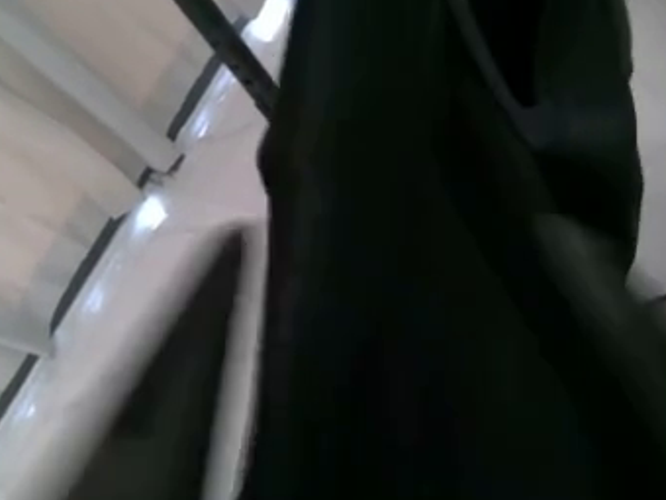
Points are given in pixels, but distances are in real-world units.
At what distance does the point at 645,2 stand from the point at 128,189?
1.222m

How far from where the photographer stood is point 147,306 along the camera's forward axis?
1482 mm

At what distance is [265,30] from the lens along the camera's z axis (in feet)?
5.748

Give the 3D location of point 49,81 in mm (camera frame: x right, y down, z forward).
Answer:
(-600, -359, 1362)

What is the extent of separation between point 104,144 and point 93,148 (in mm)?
32

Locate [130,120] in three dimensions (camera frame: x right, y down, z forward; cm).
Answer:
(-47.5, -30.4, 150.7)

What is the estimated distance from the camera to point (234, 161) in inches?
62.18

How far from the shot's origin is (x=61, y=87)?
1374mm

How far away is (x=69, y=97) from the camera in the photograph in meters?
1.399

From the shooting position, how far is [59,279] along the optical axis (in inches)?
61.09

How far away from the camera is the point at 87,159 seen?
1471 millimetres

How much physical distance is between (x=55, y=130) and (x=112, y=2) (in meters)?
0.338

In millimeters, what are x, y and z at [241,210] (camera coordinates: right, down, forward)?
(-211, -91, 1495)

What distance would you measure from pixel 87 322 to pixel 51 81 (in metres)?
0.563

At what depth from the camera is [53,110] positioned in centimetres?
139.4

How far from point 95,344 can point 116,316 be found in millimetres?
79

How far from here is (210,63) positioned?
1.731m
